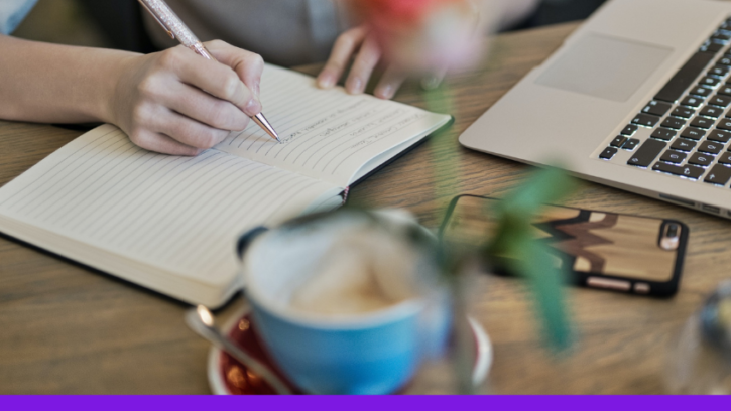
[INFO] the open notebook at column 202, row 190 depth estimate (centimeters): 58.5
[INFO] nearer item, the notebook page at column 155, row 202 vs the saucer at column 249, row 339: saucer
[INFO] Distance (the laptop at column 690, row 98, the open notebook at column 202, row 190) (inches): 12.9
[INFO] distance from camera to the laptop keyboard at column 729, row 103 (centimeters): 65.7
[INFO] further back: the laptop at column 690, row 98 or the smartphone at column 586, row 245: laptop
